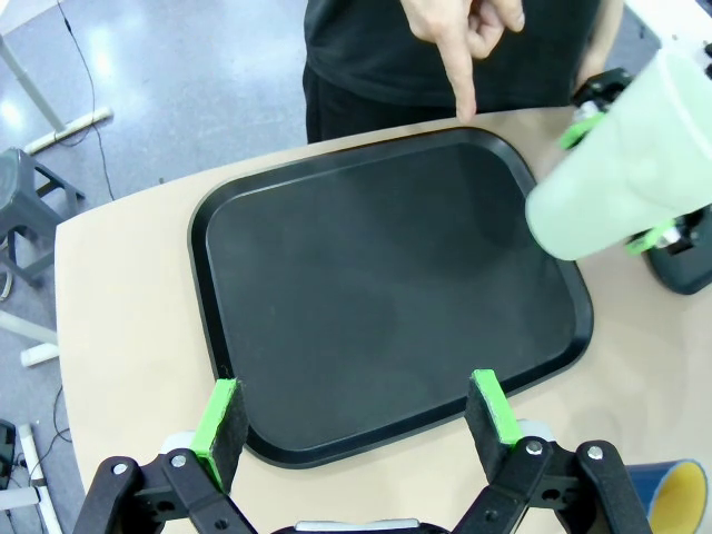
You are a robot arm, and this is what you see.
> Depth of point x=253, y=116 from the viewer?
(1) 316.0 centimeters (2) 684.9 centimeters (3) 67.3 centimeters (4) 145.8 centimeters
(4) 145.8 centimeters
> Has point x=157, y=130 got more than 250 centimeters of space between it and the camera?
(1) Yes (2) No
(2) No
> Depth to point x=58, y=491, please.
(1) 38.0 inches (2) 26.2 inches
(1) 38.0 inches
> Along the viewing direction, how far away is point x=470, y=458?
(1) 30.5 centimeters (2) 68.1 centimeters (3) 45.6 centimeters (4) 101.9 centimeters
(1) 30.5 centimeters
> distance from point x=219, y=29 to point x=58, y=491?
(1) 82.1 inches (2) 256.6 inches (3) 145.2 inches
(1) 82.1 inches
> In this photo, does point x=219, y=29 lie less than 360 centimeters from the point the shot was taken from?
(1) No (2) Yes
(2) Yes
